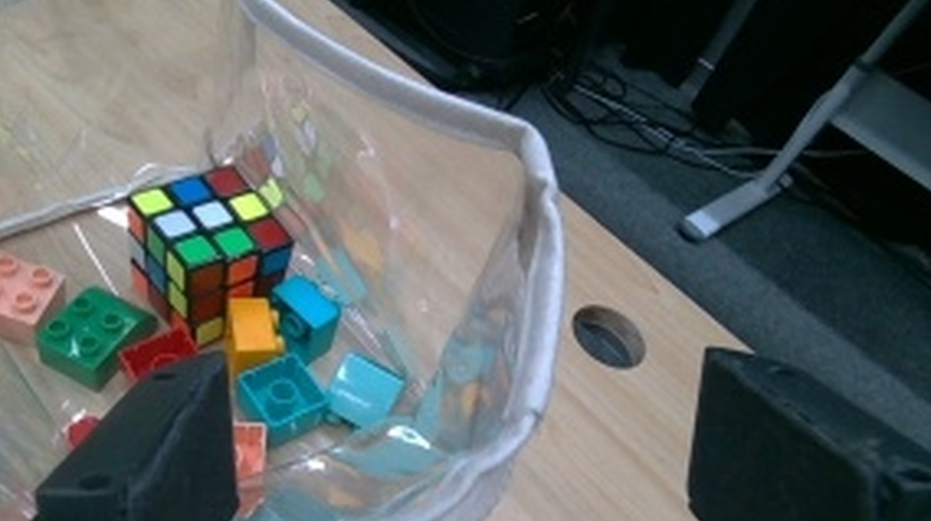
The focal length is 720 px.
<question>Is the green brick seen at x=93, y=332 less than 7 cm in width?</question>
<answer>Yes.</answer>
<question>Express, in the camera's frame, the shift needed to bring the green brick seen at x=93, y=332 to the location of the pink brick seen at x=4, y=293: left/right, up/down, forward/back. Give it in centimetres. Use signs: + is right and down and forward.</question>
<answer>(-4.0, -1.8, -0.1)</answer>
